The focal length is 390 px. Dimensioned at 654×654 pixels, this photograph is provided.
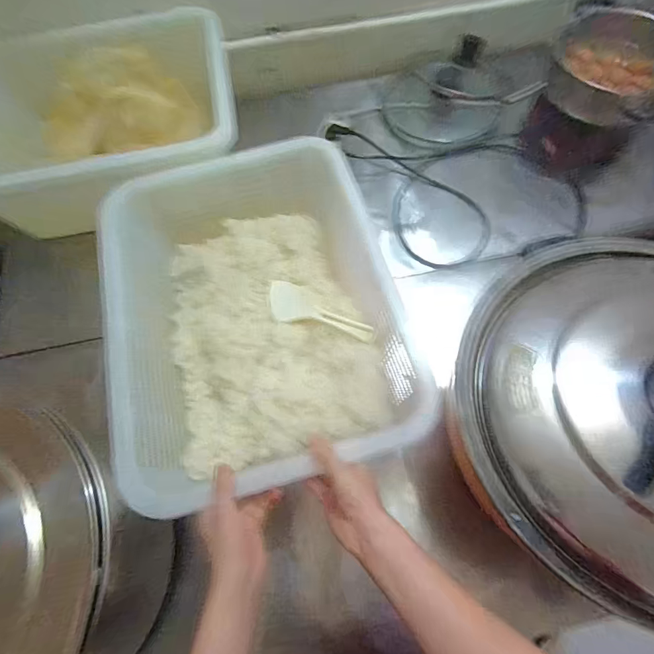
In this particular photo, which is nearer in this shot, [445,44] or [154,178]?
[154,178]

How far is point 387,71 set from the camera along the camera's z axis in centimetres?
94.2

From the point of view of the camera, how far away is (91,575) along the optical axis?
363 mm

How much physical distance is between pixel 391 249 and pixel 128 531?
639 millimetres

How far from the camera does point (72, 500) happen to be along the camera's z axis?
0.386 metres

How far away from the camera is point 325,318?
64.1 cm

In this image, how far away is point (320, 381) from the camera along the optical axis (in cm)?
59.8

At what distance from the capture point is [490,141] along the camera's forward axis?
2.887ft

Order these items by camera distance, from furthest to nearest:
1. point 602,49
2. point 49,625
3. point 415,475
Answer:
point 602,49, point 415,475, point 49,625

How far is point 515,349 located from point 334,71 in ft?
2.761

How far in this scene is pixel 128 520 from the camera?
508mm

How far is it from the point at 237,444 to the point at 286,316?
0.222m

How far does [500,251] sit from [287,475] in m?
0.590

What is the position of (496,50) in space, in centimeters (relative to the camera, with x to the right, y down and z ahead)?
(37.0, -60.3, 85.3)

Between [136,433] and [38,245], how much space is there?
2.589ft

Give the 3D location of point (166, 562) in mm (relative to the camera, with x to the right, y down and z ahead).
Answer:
(-231, 339, 562)

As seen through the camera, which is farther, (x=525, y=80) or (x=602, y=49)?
(x=525, y=80)

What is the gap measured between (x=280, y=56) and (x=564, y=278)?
0.805 metres

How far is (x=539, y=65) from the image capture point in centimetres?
81.5

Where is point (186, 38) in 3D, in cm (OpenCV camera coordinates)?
(-29.0, -59.5, 80.7)

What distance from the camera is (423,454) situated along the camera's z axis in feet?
2.191

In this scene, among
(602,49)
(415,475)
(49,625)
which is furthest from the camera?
(602,49)

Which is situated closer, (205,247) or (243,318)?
(243,318)
